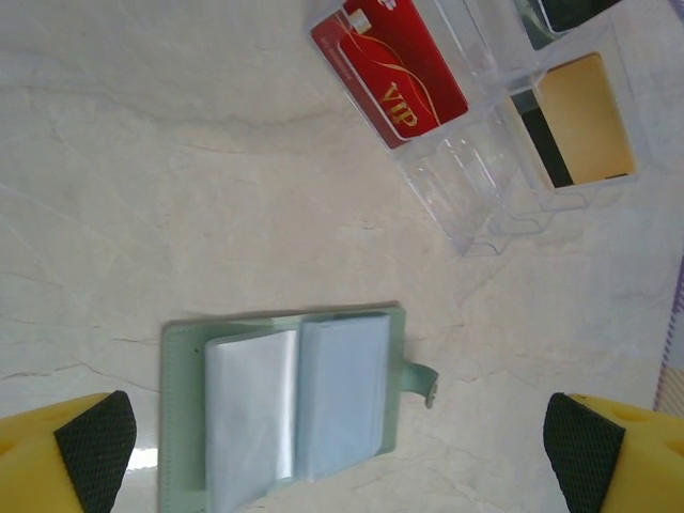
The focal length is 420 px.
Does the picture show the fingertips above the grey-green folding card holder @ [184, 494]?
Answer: Yes.
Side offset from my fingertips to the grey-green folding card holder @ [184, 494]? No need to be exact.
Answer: 80 millimeters left.
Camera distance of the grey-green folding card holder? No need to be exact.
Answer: 217 millimeters.
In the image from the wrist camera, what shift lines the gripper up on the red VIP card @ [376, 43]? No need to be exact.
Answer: 22 millimeters right; 78 millimeters up.
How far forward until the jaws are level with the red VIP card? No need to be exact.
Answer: 185 millimeters.
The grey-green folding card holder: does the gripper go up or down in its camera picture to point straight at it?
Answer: Down.
